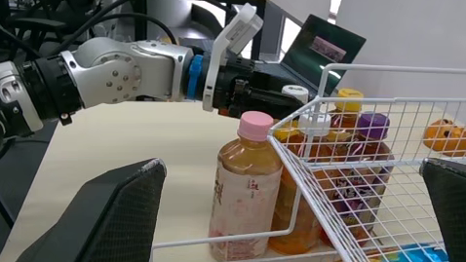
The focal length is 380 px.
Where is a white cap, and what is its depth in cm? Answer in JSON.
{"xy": [298, 92], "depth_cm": 40.6}
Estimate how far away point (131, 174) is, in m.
0.080
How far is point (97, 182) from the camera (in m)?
0.076
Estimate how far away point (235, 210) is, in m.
0.353
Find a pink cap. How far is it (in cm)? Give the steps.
Position in the image: (255, 124)
Endpoints: (252, 141), (259, 112)
Size in the image = √((259 − 252)² + (141 − 112)²) = 30 px
Actual size ≈ 2.8 cm
Depth = focal length × actual size / size in the image = 380 × 2.8 / 30 = 35.5 cm
